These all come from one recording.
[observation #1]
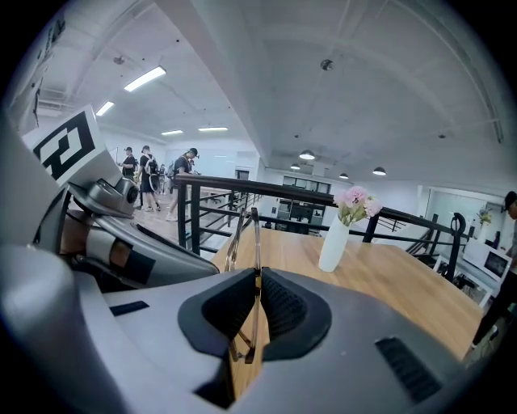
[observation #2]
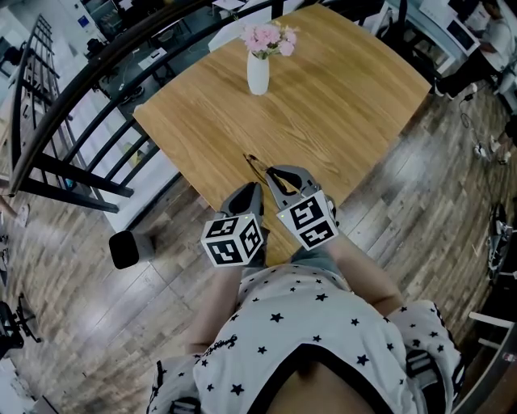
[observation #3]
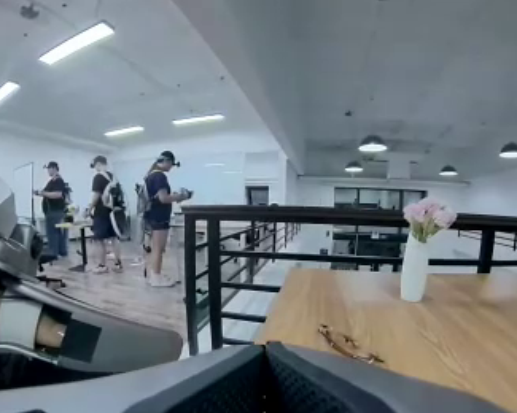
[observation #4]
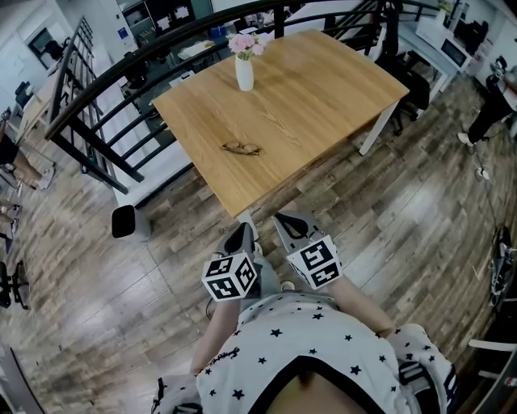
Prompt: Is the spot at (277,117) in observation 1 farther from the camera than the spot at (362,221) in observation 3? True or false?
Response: true

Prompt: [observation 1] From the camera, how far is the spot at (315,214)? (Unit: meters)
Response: 6.32 m

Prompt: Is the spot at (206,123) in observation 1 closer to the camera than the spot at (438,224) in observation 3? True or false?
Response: false

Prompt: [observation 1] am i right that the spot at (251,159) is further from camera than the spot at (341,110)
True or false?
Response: true

